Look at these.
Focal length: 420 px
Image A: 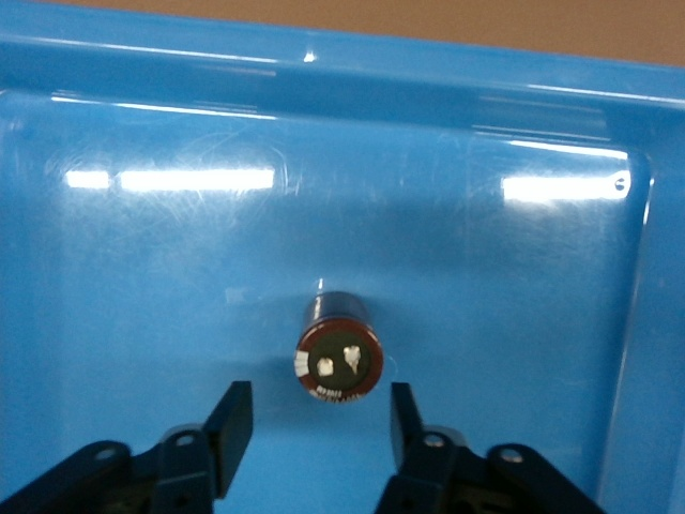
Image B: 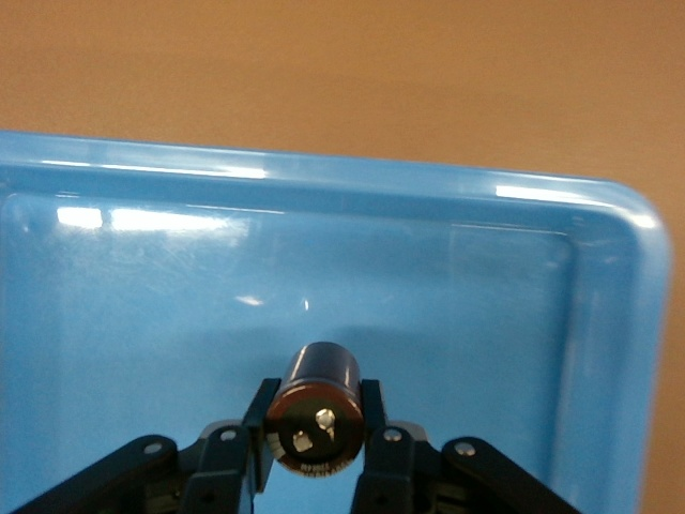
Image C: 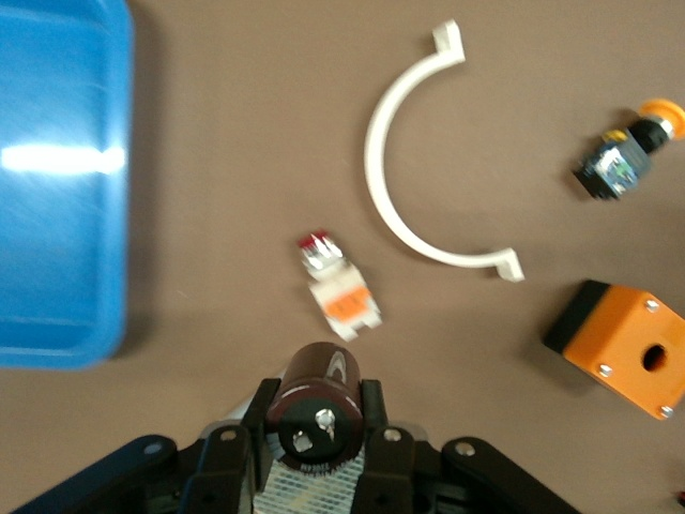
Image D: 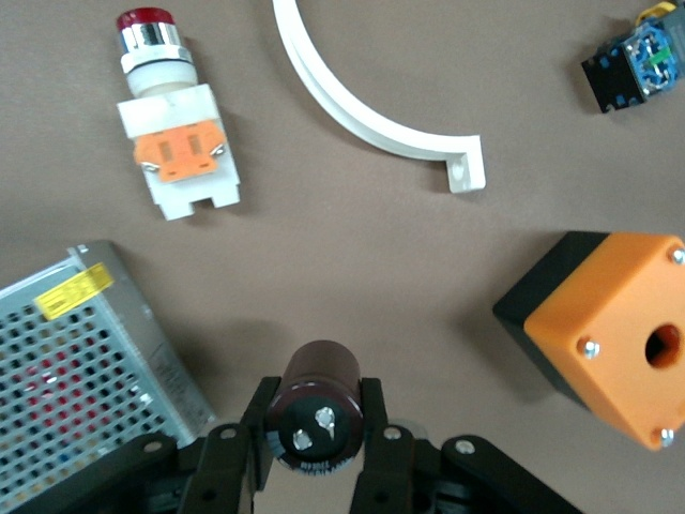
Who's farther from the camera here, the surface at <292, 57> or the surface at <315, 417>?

surface at <292, 57>

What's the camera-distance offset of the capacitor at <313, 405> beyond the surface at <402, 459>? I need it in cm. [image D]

2.4

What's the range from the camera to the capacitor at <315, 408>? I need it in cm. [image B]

12.8

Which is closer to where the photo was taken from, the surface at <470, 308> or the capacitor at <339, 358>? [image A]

capacitor at <339, 358>

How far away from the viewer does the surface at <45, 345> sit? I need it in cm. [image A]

18.2

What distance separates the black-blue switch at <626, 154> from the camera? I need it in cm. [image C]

31.7

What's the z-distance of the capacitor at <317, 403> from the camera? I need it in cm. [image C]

12.9

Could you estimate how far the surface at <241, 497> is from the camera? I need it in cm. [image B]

8.6

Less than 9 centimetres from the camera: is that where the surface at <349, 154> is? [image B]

no

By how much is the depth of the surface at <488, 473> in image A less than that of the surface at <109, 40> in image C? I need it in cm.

15.6

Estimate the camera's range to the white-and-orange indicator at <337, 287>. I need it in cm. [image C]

30.1

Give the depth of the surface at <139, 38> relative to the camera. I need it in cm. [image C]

29.1

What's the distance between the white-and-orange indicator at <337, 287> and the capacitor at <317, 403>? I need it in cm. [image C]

17.4

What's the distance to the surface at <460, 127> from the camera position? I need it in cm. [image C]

32.7

